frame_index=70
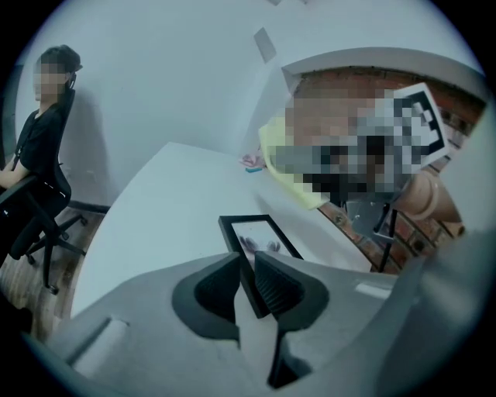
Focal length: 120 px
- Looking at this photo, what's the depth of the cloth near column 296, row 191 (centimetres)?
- Its depth is about 13.8 centimeters.
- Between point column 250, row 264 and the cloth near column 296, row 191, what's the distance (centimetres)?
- Approximately 11.0 centimeters.
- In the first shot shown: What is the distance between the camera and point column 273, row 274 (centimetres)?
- Around 7.7 centimeters.
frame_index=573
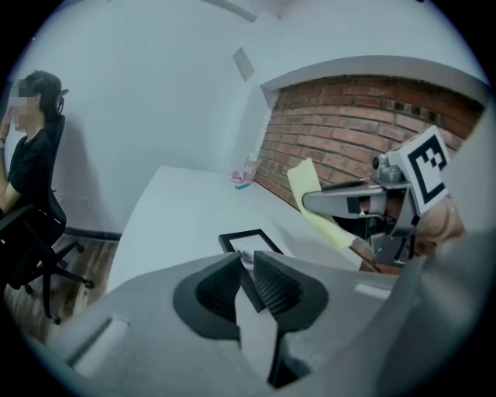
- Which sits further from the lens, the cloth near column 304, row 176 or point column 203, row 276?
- Looks like the cloth near column 304, row 176.
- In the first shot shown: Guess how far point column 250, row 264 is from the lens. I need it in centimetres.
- Looks like 13.7 centimeters.
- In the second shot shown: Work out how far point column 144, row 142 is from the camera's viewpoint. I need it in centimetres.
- I'd estimate 54.1 centimeters.
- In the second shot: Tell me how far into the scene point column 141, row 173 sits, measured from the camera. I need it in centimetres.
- I'd estimate 60.1 centimeters.
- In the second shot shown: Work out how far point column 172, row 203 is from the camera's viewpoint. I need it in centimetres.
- It's 28.7 centimeters away.
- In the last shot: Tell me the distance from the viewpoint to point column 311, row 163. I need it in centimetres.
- Estimated at 15.4 centimeters.
